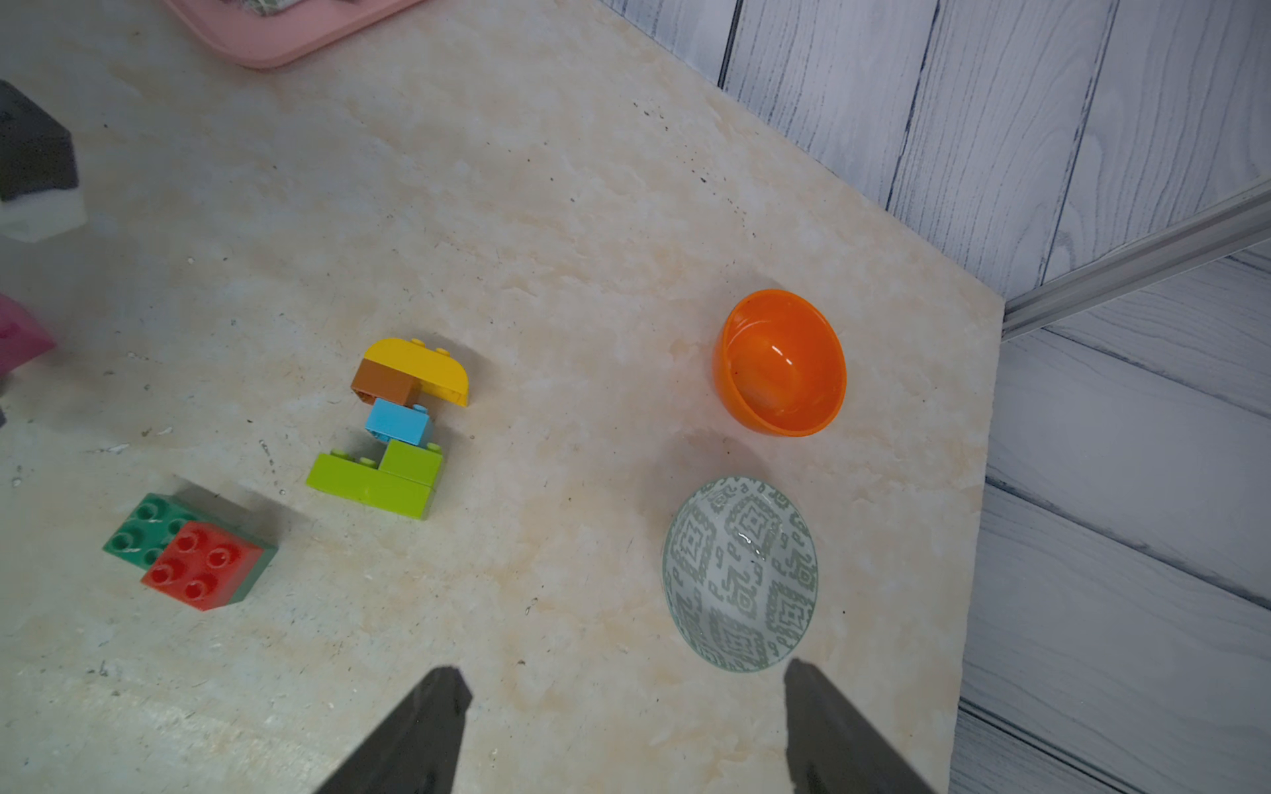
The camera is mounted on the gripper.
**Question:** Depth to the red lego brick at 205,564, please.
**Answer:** 22.6 cm

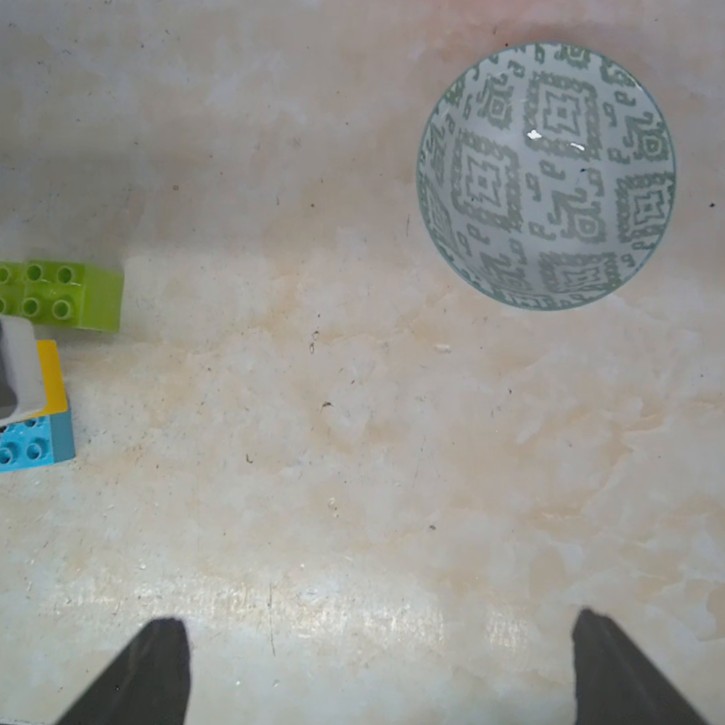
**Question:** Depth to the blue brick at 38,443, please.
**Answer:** 29.2 cm

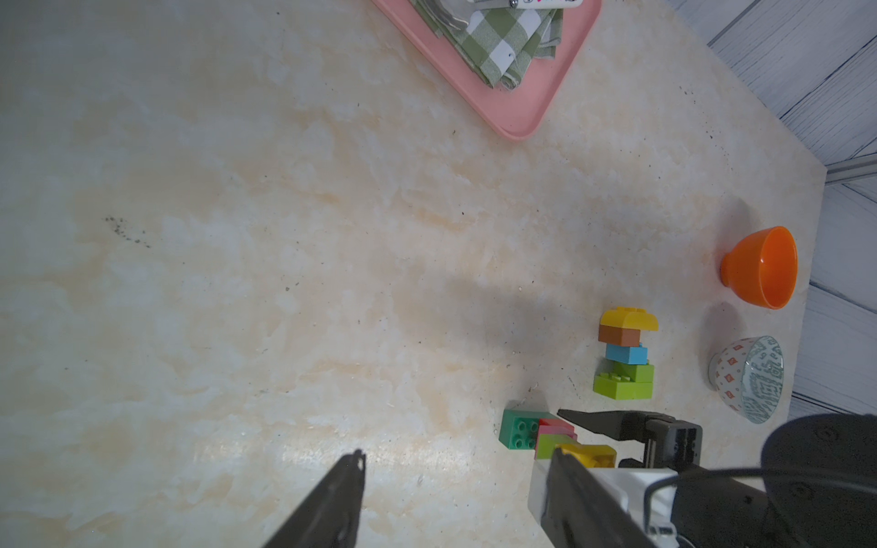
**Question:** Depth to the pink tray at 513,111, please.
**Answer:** 30.6 cm

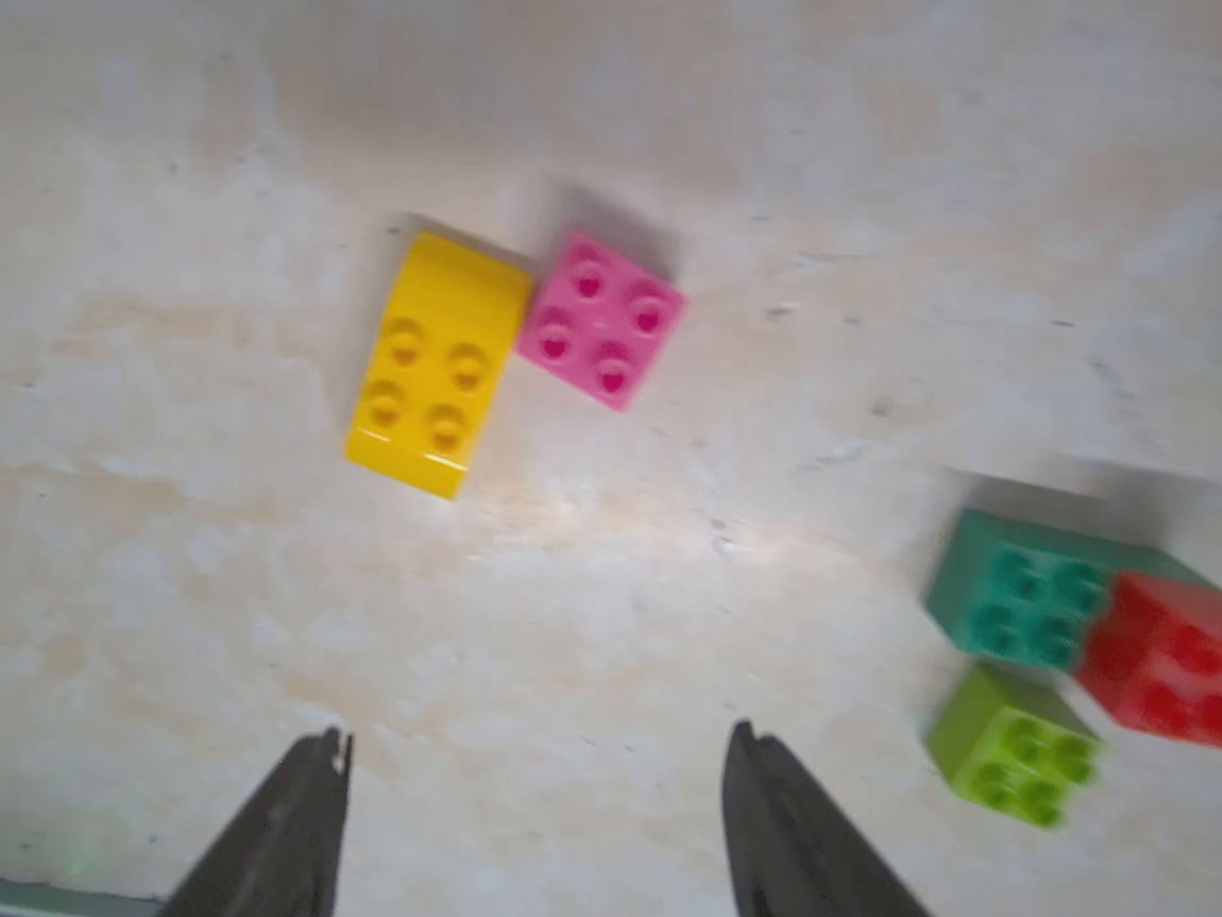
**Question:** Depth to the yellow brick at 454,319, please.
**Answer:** 17.5 cm

